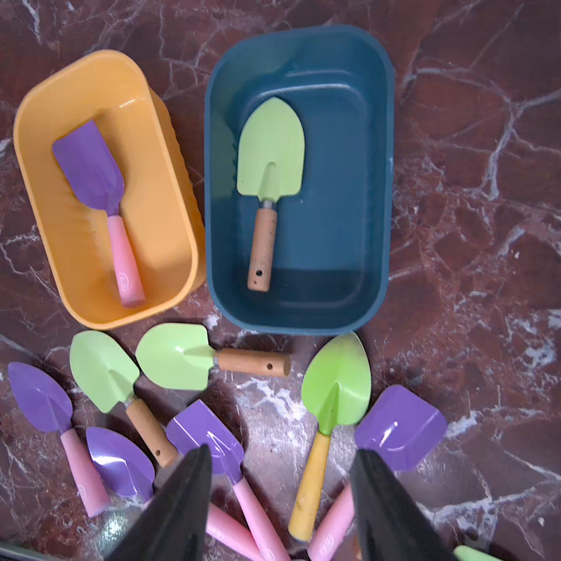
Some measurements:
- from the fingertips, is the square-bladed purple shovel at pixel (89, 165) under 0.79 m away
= Yes
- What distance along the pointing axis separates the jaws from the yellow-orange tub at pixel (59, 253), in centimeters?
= 25.5
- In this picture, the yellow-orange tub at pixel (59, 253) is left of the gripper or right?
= left
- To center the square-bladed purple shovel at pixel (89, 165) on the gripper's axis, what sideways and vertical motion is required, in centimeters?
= left: 22.6, up: 3.7
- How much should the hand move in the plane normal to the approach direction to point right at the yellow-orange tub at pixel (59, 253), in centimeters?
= left: 24.1, down: 3.8
